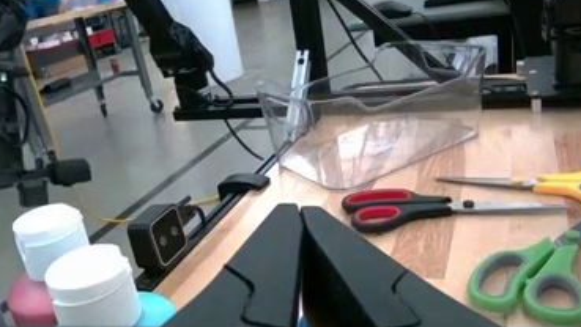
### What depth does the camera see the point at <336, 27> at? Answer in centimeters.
Roughly 83.1 centimeters.

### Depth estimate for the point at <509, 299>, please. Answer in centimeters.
The depth is 36.4 centimeters.

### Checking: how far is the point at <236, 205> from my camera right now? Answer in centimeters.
It's about 58.6 centimeters away.

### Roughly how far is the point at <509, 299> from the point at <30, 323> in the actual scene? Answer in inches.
Close to 11.9 inches.

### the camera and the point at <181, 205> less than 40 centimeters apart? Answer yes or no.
no

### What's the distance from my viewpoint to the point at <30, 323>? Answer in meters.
0.196 meters from the camera.

